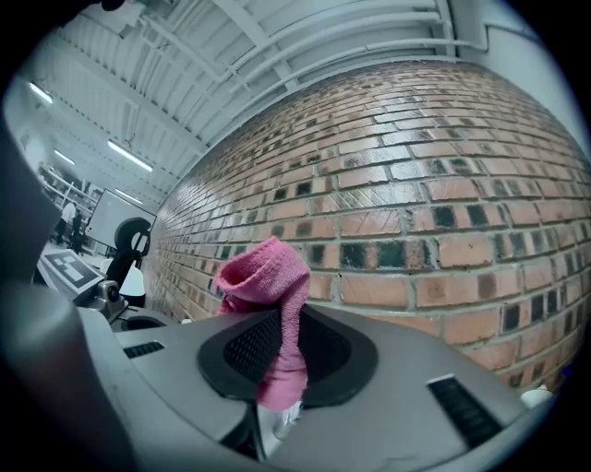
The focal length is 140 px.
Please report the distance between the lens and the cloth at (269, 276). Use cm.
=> 8.7 cm.
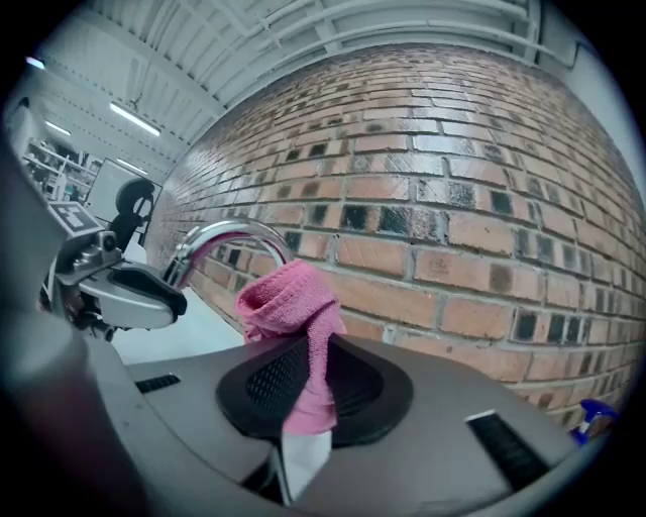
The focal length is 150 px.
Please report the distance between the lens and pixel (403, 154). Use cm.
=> 24.1 cm.
